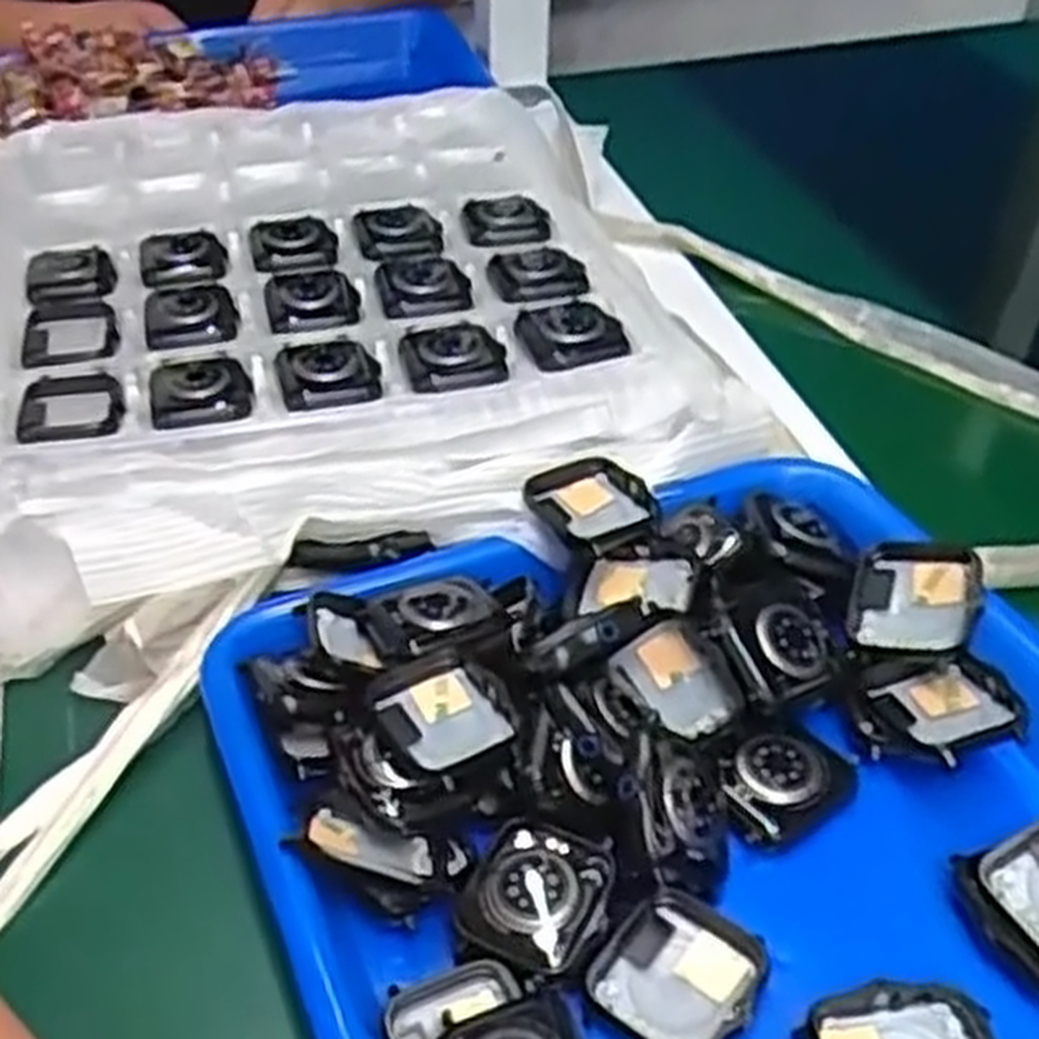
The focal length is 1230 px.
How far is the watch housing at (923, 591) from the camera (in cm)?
40.6
